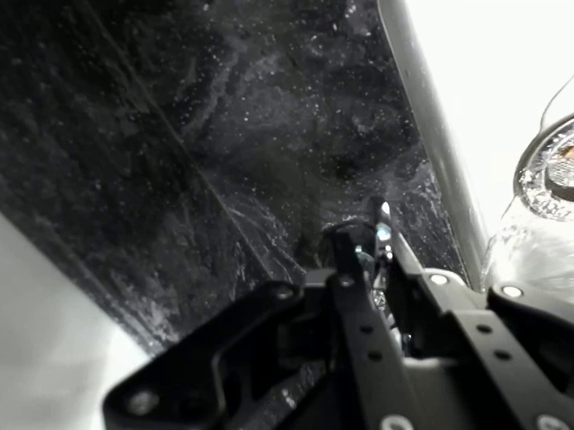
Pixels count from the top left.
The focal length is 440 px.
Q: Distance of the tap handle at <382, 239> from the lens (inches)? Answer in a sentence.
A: Seen from the camera, the tap handle at <382, 239> lies at a depth of 6.8 inches.
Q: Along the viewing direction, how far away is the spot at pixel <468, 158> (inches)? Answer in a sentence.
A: The spot at pixel <468, 158> sits 14.4 inches from the camera.
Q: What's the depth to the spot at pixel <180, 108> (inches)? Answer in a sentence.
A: From the lens, the spot at pixel <180, 108> is about 9.0 inches away.
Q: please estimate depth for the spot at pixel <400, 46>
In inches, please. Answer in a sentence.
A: The spot at pixel <400, 46> sits 8.1 inches from the camera.
